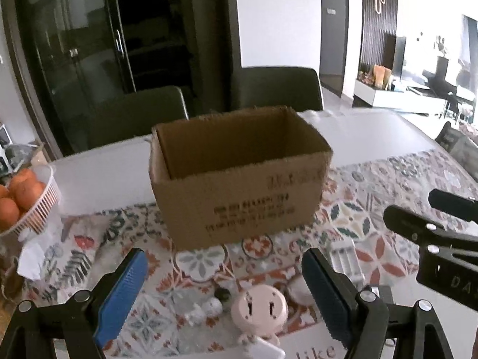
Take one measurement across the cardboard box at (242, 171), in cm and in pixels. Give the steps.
Real span ≈ 19.7 cm
Edge pixels: (231, 112), (254, 235)
Span in the image = √((254 - 231)² + (235 - 112)²) = 125 px
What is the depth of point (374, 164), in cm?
46.7
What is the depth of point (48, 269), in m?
0.25
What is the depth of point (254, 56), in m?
1.25
